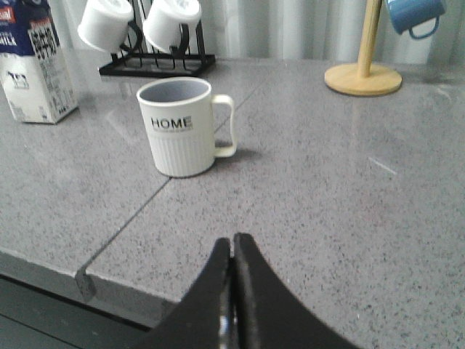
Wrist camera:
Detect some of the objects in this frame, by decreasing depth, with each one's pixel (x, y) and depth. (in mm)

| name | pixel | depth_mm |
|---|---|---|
| black metal mug rack | [135, 62] | 817 |
| white mug | [104, 25] | 677 |
| white mug | [169, 26] | 632 |
| wooden mug stand | [363, 78] | 617 |
| blue and white carton | [35, 79] | 530 |
| white mug | [176, 113] | 371 |

